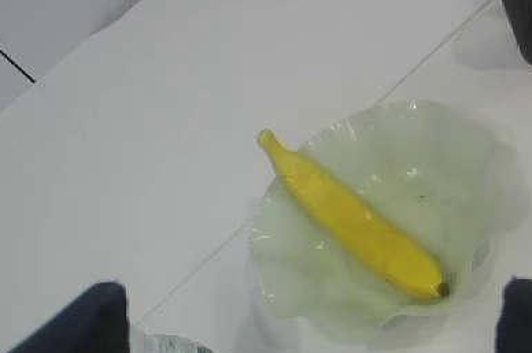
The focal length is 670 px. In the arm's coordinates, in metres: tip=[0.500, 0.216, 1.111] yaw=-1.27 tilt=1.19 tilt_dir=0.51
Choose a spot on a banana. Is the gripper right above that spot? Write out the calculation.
Banana: pixel (387, 252)
Where the gripper would land: below the picture
Error right in the picture ≈ -0.087 m
Error up in the picture ≈ 0.245 m
Picture right, in the arm's axes = (cos(yaw), sin(yaw)) = (cos(-1.27), sin(-1.27)) = (0.296, -0.955)
Picture up, in the arm's axes = (-sin(yaw), cos(yaw)) = (0.955, 0.296)
Move = error right × picture right + error up × picture up = -0.087 × (0.296, -0.955) + 0.245 × (0.955, 0.296) = (0.208, 0.156) m
New position = tip + move = (0.500, 0.216) + (0.208, 0.156) = (0.708, 0.372) m
Length of the move = √(0.208² + 0.156²) = 0.260 m
Lined up (within 0.02 m)? 0.260 ≥ 0.02, so no
